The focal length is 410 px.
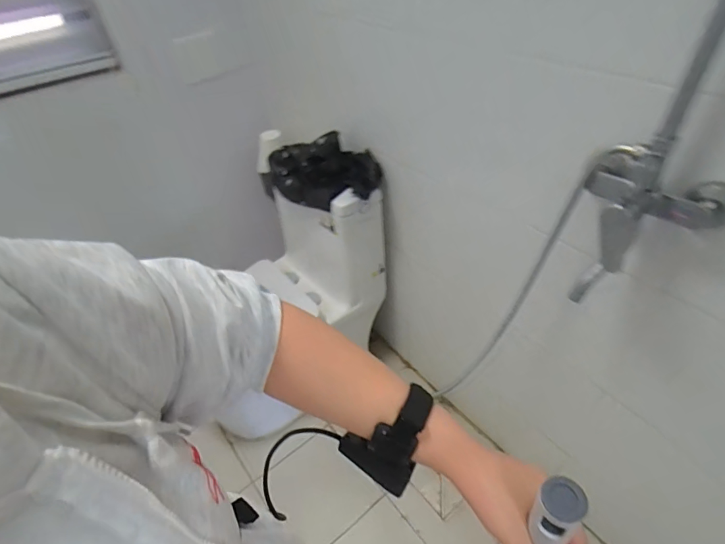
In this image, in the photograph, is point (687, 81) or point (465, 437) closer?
point (465, 437)

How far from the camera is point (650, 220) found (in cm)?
60.7

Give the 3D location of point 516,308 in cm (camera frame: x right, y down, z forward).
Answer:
(31.3, 7.4, 84.1)

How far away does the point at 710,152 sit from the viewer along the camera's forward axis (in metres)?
0.519

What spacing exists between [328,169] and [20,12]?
33.90 inches

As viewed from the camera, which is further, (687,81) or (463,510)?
(463,510)

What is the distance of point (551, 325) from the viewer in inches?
33.88

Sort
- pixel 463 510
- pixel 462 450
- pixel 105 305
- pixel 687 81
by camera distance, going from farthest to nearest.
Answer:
pixel 463 510 > pixel 687 81 > pixel 462 450 > pixel 105 305

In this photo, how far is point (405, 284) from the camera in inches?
50.34

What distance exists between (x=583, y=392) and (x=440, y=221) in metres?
0.567

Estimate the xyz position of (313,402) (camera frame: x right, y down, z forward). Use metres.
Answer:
(-0.040, 0.106, 0.338)

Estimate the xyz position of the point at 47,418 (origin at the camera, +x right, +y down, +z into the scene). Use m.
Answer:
(-0.130, 0.061, 0.171)

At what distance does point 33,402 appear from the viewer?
0.544ft

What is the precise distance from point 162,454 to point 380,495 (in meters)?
1.209

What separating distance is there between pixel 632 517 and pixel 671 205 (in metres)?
0.926

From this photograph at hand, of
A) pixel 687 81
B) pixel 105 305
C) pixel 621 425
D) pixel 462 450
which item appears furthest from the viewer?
pixel 621 425

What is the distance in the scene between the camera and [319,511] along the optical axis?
1268mm

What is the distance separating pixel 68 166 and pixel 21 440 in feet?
5.504

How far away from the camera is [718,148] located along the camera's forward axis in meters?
0.514

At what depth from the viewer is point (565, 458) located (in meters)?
1.088

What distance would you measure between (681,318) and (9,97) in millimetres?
1862

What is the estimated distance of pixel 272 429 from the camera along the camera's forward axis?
1.417 meters
